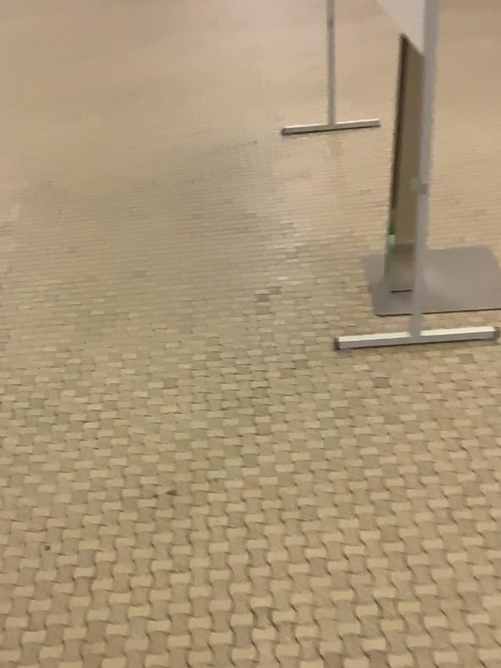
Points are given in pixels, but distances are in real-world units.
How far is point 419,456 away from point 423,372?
34 cm

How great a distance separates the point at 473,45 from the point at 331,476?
148 inches

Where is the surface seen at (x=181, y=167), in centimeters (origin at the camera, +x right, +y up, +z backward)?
(-29, 69, -373)

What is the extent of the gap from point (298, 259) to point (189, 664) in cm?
163

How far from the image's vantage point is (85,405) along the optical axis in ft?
7.52

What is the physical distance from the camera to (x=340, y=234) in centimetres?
307

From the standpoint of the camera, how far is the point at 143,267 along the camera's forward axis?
9.70 ft

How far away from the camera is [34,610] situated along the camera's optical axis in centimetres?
169

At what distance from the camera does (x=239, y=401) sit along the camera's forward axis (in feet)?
7.40

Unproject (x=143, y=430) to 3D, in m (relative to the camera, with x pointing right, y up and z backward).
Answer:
(-0.27, -0.24, -2.18)

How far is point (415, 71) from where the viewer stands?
2435 millimetres

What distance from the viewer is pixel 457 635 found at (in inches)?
62.2

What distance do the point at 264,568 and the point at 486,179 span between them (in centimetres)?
212

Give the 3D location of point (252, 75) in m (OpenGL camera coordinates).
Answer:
(0.01, 1.39, -4.88)

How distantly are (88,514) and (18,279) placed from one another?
125cm

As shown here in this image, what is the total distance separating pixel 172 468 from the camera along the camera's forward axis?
6.70 ft

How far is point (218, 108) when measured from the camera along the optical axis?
4.40 meters
